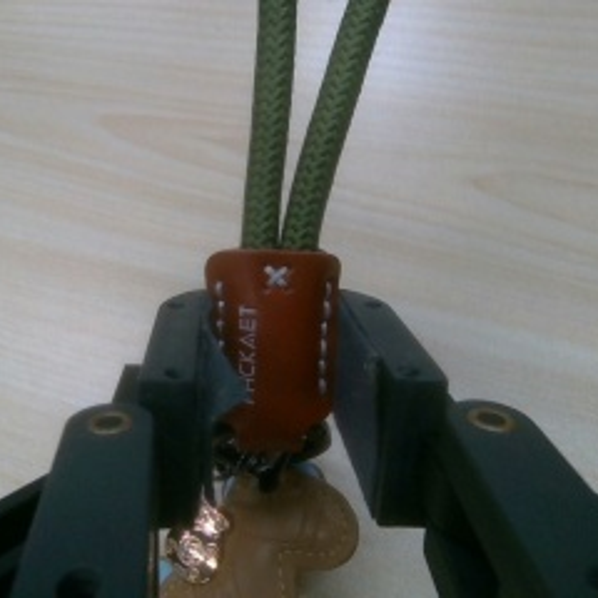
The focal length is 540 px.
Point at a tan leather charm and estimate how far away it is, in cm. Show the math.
Pixel: (270, 287)
Edge pixels: (274, 250), (274, 449)
Apparent span = 449 - 250 = 199 px
Real span ~ 3.3 cm
Distance from the camera = focal length * real span / apparent span = 540 * 3.3 / 199 = 9.0 cm
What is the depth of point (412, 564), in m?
0.134
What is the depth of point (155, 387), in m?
0.073
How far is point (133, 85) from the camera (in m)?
0.235
